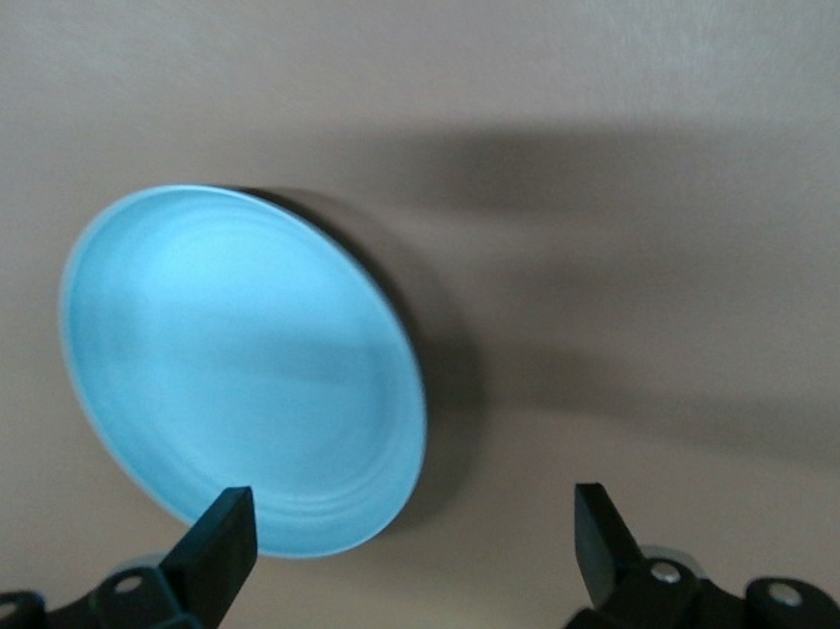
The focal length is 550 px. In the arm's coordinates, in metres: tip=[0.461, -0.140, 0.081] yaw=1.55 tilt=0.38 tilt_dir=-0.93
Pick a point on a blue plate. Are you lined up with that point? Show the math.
Blue plate: at (238, 361)
Spot straight below the gripper: (487, 361)
Error right in the picture ≈ -0.133 m
Error up in the picture ≈ -0.016 m
Picture right, in the arm's axes = (cos(yaw), sin(yaw)) = (cos(1.55), sin(1.55)) = (0.021, 1.000)
Picture up, in the arm's axes = (-sin(yaw), cos(yaw)) = (-1.000, 0.021)
Move = error right * picture right + error up * picture up = -0.133 * (0.021, 1.000) + (-0.016) * (-1.000, 0.021) = (0.013, -0.133) m
Goal = tip + move = (0.461, -0.140) + (0.013, -0.133) = (0.474, -0.273) m
Length of the move = sqrt(0.013^2 + (-0.133)^2) = 0.134 m
Lined up (within 0.02 m)? 0.134 >= 0.02, so no
